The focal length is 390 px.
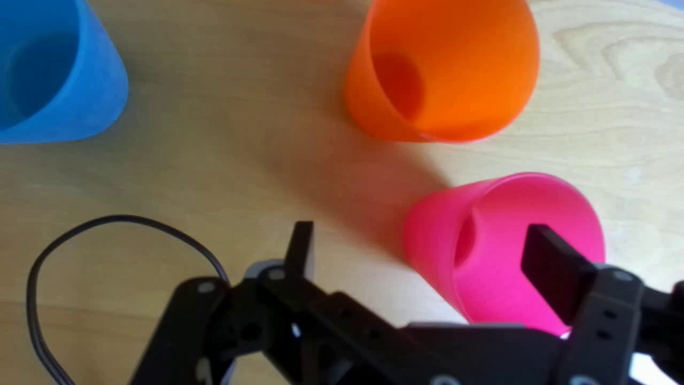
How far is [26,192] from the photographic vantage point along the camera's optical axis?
196mm

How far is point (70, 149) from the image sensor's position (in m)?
0.200

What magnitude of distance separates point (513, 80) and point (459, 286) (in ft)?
0.399

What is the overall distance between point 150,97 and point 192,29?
43 mm

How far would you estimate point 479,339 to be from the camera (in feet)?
0.299

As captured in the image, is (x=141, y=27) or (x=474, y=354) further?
(x=141, y=27)

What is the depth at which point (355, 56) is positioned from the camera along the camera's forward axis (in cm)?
18.3

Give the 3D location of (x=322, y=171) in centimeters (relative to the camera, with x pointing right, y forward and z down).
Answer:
(-1.3, 23.0, -1.3)

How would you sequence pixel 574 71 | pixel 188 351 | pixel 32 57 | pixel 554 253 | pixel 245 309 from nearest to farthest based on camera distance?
1. pixel 188 351
2. pixel 245 309
3. pixel 554 253
4. pixel 32 57
5. pixel 574 71

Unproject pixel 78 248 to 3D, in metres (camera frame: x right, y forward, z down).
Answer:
(-0.137, 0.202, 0.028)

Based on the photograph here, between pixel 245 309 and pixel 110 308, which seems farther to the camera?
pixel 110 308

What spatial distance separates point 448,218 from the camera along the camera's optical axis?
0.174m

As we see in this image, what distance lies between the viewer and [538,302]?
0.187 meters

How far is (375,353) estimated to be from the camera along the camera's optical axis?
7.7 cm

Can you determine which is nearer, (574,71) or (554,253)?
(554,253)

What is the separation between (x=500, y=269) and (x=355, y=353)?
169mm

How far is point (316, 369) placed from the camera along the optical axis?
3.87 inches

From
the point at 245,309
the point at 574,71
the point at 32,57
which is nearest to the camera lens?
the point at 245,309

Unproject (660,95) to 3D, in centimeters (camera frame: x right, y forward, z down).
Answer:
(22.8, 28.3, -7.1)

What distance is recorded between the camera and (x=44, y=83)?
7.66 inches

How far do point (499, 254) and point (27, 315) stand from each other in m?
0.243

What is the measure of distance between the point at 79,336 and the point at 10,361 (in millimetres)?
32
